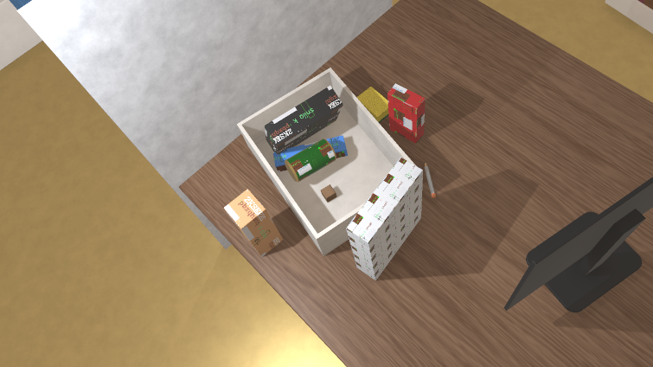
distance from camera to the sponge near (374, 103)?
roughly 5.0 feet
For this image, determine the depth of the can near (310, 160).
roughly 4.6 feet
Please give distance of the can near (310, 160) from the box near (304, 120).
roughly 0.3 feet
